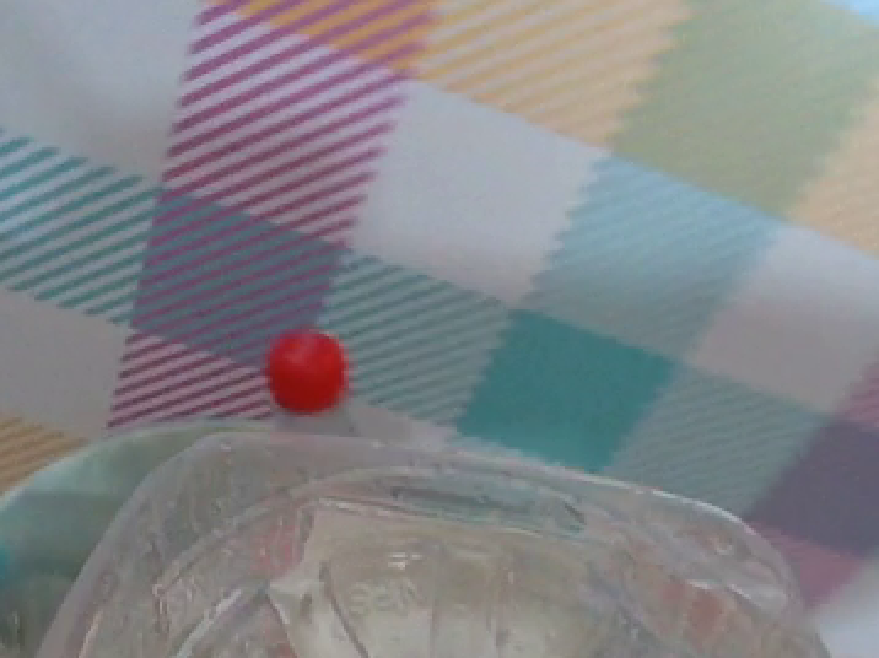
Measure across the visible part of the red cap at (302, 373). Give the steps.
Real span ≈ 2.9 cm
Opposite edges: (266, 373), (344, 373)
Span in pixels = 344 − 266 = 78 px
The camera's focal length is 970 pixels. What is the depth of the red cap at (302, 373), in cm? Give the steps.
Depth = focal length × real span ÷ span in pixels = 970 × 2.9 ÷ 78 = 36.1 cm
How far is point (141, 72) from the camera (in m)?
0.398
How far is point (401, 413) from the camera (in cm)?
51.1
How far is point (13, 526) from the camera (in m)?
0.339
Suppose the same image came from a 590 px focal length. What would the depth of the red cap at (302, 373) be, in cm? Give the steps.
Depth = focal length × real span ÷ span in pixels = 590 × 2.9 ÷ 78 = 21.9 cm
